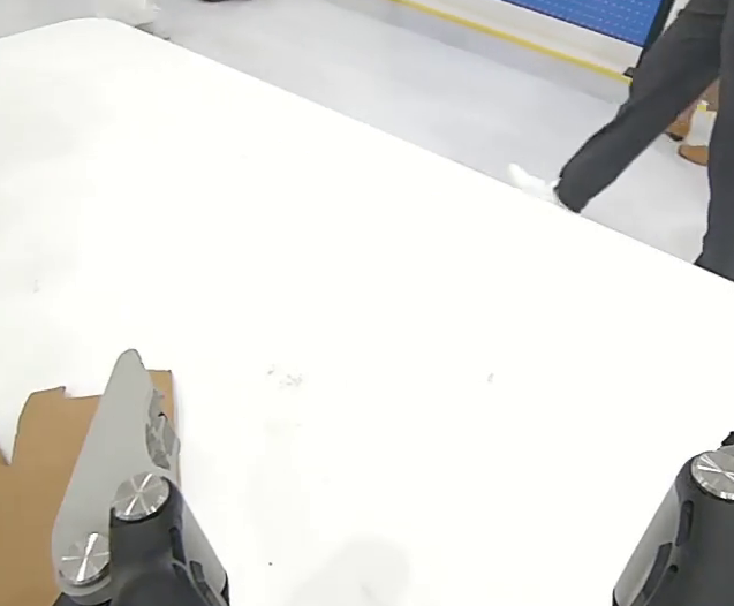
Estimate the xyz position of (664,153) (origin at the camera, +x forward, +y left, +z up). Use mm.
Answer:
(2046, -1145, 590)

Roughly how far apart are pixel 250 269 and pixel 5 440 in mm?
178

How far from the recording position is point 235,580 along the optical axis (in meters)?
0.271

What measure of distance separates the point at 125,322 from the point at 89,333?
0.021m

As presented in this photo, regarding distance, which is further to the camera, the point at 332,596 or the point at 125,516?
the point at 332,596

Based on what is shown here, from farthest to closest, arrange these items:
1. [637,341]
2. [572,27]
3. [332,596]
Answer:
[572,27] > [637,341] > [332,596]

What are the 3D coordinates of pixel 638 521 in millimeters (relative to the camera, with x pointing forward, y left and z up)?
(292, -150, -126)

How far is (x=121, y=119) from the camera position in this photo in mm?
555

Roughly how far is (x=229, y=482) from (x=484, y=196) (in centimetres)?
33.6

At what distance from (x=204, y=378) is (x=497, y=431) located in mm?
181

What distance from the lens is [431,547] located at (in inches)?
11.14

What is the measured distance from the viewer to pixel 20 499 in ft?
0.970

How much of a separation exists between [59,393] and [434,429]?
0.705 ft

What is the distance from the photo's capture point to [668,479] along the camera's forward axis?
1.015ft

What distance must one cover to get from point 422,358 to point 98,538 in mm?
291

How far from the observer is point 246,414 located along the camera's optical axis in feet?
1.109

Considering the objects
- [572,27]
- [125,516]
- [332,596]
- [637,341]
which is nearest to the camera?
[125,516]

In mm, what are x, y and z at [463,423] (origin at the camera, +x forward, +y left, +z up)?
(338, -54, -76)

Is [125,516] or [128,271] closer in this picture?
[125,516]

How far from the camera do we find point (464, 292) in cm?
42.1

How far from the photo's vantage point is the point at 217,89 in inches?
24.11

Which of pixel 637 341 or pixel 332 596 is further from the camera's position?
pixel 637 341

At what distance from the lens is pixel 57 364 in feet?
1.172
